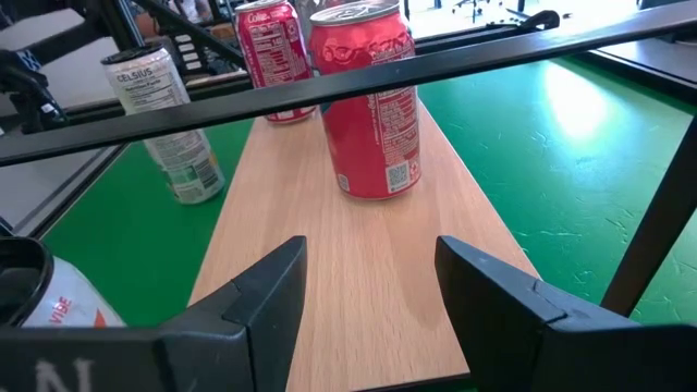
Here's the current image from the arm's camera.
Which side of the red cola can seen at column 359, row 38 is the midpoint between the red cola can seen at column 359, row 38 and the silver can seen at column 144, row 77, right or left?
left
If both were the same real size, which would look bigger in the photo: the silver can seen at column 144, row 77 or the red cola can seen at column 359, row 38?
the red cola can
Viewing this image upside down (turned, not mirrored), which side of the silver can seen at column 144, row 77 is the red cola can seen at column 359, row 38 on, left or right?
left
